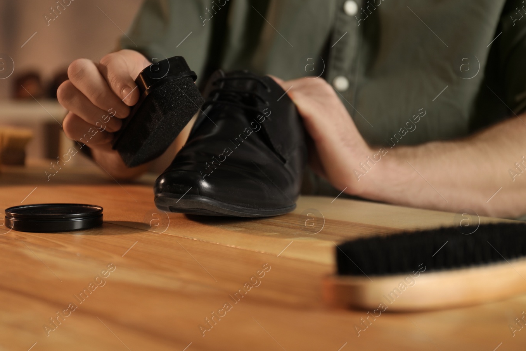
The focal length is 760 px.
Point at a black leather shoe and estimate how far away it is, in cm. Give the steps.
Location: (237, 153)
Opposite edges: (192, 214), (283, 91)
Size in pixels = sqrt((283 - 192)**2 + (214 - 91)**2) = 153 px
Actual size ~ 13.4 cm
Distance from the camera = focal length * actual size / size in pixels = 760 * 13.4 / 153 = 66.6 cm
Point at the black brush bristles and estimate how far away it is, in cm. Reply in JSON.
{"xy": [436, 248], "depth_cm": 43.8}
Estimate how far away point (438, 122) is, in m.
0.913
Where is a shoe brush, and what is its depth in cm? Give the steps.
Location: (158, 110)
Opposite edges: (128, 165), (186, 62)
Size in pixels = sqrt((186 - 128)**2 + (165 - 62)**2) = 118 px
Actual size ~ 9.8 cm
Distance from the camera = focal length * actual size / size in pixels = 760 * 9.8 / 118 = 63.1 cm
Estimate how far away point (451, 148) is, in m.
0.819
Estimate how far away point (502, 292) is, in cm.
44.4
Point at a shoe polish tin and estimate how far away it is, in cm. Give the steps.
Location: (53, 217)
Opposite edges: (5, 218), (102, 216)
Size in pixels = sqrt((102 - 5)**2 + (218 - 216)**2) = 97 px
Actual size ~ 7.5 cm
Distance from the camera = focal length * actual size / size in pixels = 760 * 7.5 / 97 = 58.8 cm
